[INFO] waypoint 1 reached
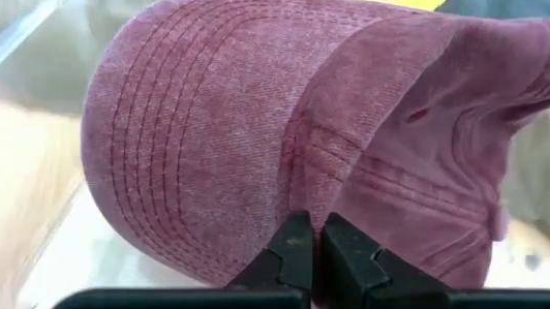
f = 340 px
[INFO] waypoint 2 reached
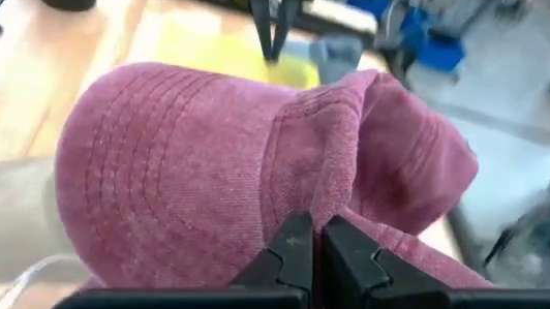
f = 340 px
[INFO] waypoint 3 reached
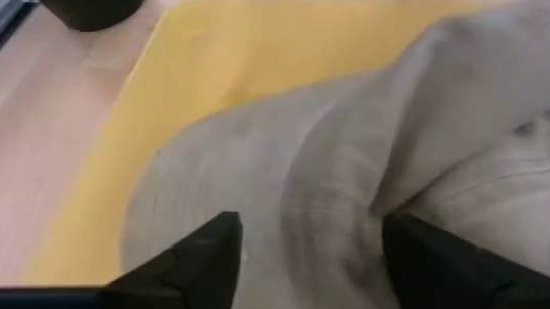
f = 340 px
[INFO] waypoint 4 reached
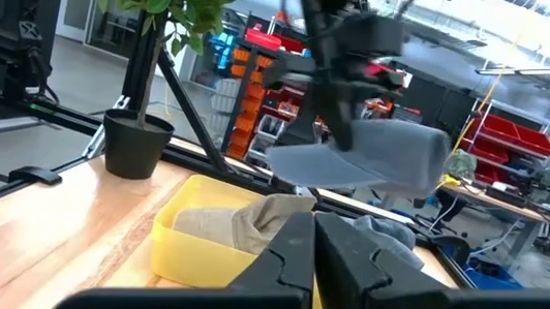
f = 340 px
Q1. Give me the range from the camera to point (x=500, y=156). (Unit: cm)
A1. Around 349.5 cm.

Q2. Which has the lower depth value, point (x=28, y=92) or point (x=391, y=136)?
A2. Point (x=391, y=136).

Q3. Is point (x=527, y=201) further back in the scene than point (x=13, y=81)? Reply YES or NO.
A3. YES.

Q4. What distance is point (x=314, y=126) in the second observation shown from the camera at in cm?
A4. Around 11.2 cm.

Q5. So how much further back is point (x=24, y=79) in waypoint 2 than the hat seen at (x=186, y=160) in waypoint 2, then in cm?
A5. Around 31.1 cm.

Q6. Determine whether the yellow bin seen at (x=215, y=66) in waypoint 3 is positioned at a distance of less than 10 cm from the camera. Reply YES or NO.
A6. NO.

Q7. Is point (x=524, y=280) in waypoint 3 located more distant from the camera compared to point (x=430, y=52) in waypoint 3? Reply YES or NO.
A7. NO.

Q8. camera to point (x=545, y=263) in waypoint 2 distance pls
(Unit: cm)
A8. Around 167.2 cm.

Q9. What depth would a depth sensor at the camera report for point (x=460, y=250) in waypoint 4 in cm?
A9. Around 69.8 cm.

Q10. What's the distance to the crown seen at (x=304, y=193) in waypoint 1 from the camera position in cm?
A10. Around 9.4 cm.

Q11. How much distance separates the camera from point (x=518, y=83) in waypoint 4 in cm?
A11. Around 419.7 cm.

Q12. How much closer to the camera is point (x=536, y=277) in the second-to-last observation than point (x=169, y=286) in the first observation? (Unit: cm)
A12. 13.7 cm.

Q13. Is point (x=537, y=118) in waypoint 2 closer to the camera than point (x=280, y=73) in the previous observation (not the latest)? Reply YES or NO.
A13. NO.

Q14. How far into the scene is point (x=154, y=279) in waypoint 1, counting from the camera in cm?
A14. Around 19.8 cm.

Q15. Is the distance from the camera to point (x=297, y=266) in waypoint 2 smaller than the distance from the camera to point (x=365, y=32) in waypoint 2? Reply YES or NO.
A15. YES.

